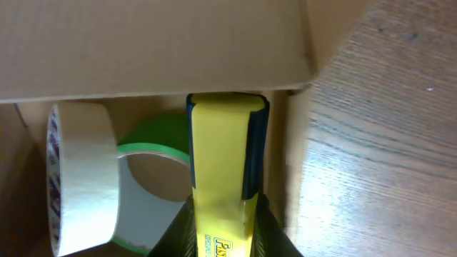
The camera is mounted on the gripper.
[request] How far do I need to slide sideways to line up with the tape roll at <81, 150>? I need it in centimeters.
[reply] 7.0 cm left
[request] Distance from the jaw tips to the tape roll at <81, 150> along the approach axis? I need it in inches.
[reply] approx. 0.9 in
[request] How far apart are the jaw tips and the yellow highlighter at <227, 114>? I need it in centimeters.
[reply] approx. 4.8 cm
